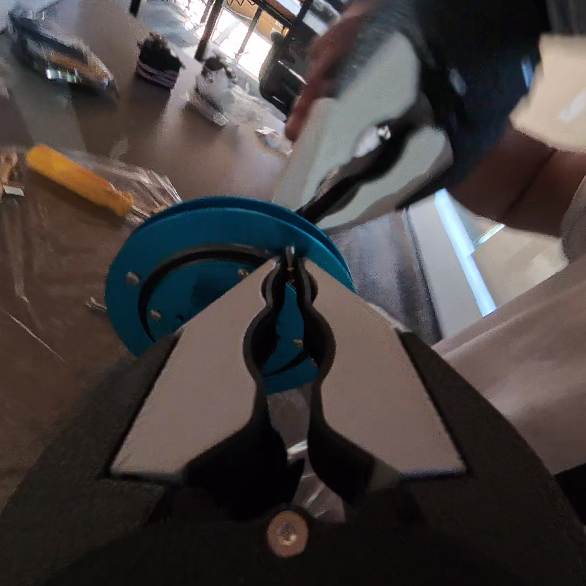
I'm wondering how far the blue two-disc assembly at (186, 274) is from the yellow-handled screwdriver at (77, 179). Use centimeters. ~15.7 cm
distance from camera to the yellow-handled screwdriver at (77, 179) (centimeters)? ~25.4 cm
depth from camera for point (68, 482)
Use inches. ~2.4 in
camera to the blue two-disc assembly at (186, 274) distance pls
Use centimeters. ~15.8 cm
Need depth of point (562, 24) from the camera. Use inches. ~6.1 in
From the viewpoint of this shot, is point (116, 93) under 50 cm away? Yes
